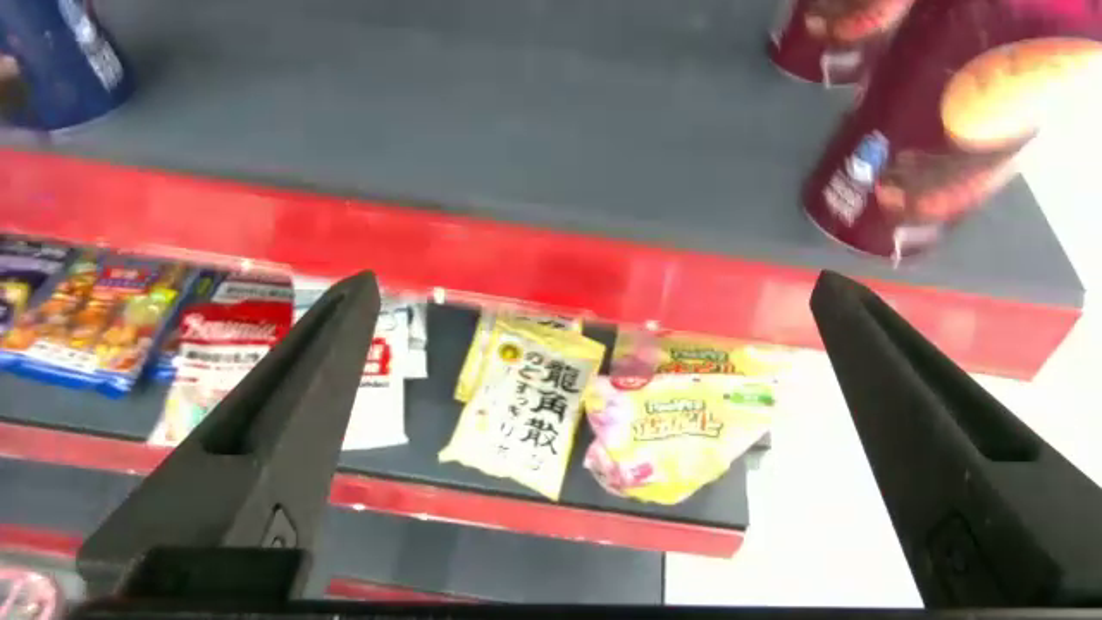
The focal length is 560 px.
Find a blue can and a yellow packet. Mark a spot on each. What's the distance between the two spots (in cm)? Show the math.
Blue can: at (66, 83), depth ≈ 23.2 cm
Yellow packet: at (510, 441), depth ≈ 60.2 cm
Gap across the image ≈ 28.4 cm
Depth gap = 60.2 − 23.2 = 37.0 cm
Straight-line distance = √(gap across the image² + depth gap²) = √(28.4² + 37.0²) = 46.6 cm
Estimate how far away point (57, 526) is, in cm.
91.5
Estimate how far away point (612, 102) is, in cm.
29.2
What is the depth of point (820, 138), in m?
0.287
